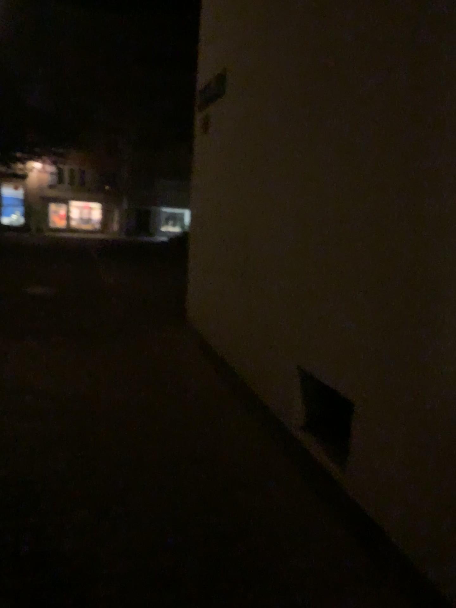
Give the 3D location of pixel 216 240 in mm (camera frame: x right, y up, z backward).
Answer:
(-102, 536, -4793)

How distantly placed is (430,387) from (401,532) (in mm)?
618

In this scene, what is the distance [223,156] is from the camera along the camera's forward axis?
4.54m

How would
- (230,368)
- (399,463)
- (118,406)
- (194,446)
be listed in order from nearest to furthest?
1. (399,463)
2. (194,446)
3. (118,406)
4. (230,368)

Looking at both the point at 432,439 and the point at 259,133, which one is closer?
the point at 432,439

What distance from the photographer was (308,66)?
2.92m

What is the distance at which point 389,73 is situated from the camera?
2170 millimetres

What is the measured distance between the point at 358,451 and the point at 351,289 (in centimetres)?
75

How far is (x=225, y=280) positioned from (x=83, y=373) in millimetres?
1444

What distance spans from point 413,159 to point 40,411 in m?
2.88

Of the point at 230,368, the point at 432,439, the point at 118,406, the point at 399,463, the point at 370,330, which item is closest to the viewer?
the point at 432,439

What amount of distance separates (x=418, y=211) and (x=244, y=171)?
218cm

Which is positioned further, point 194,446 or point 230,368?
point 230,368

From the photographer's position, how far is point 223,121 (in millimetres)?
4566

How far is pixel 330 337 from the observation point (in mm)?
2654

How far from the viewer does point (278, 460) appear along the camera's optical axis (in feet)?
9.85

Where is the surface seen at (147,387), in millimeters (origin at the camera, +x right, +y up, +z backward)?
(-634, -714, -4082)

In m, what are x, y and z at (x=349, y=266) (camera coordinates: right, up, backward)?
(0.59, 0.15, -2.48)

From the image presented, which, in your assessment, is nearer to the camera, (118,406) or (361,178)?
(361,178)

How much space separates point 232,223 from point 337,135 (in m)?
1.76

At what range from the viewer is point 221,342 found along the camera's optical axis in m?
4.57

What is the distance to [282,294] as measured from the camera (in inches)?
128

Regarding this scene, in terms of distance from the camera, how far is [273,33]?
347 cm
